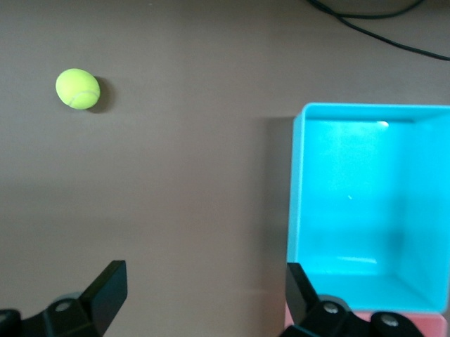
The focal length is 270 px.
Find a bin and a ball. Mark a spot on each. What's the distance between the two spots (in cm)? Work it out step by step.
Bin: at (298, 210), depth ≈ 41.1 cm
Ball: at (77, 89), depth ≈ 44.7 cm
Offset across the image ≈ 40.6 cm
Depth offset = 44.7 - 41.1 = 3.6 cm
Total distance = √(offset across the image² + depth offset²) = √(40.6² + 3.6²) = 40.8 cm
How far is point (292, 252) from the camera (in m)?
0.445
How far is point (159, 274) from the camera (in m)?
0.528
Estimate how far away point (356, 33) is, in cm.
48.0
